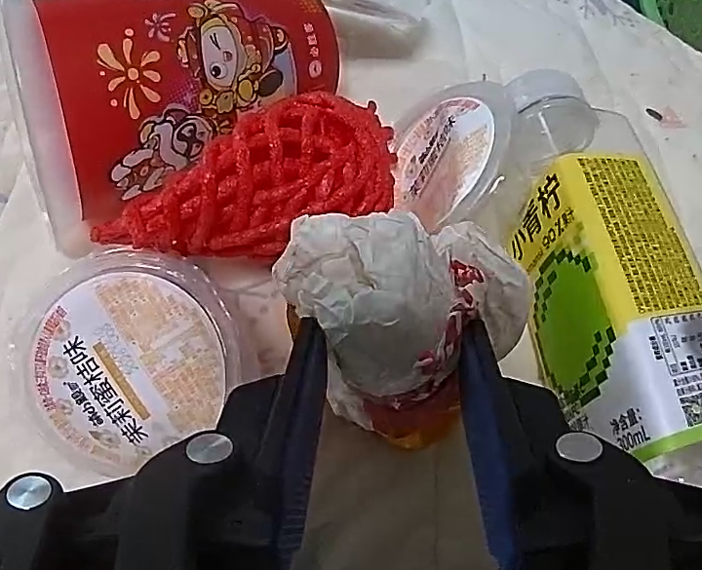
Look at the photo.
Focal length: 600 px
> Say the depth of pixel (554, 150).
187 mm
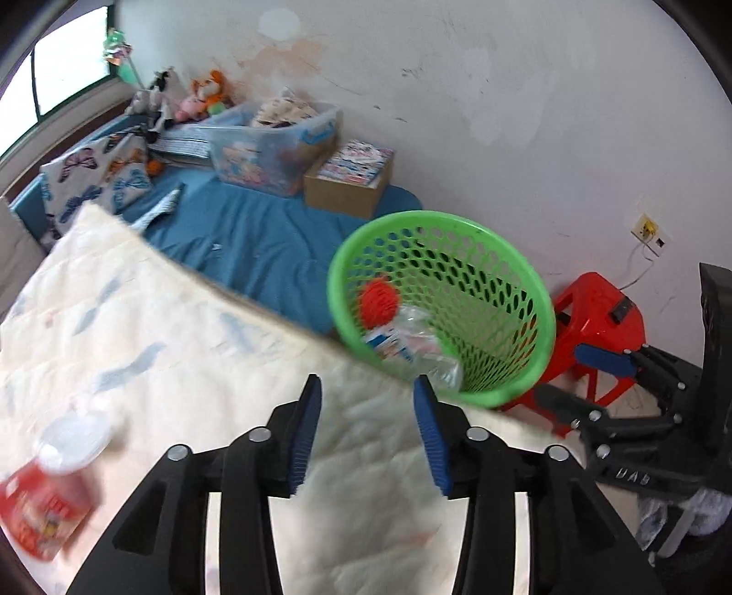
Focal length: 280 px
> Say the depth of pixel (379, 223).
344 mm
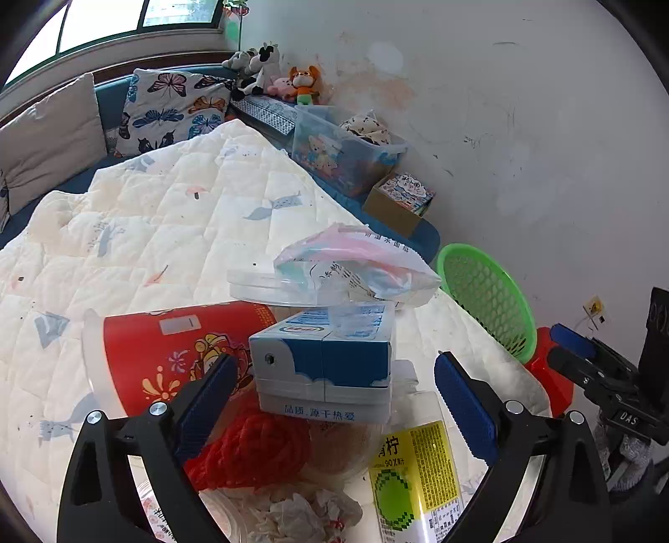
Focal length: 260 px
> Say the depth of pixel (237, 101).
1095 mm
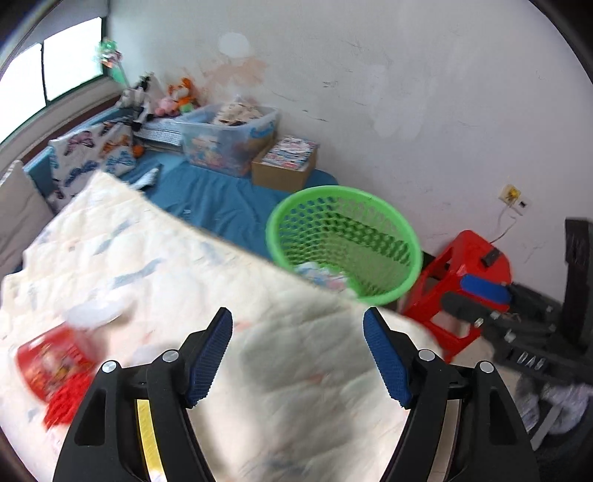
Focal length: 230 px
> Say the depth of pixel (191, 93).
994 mm
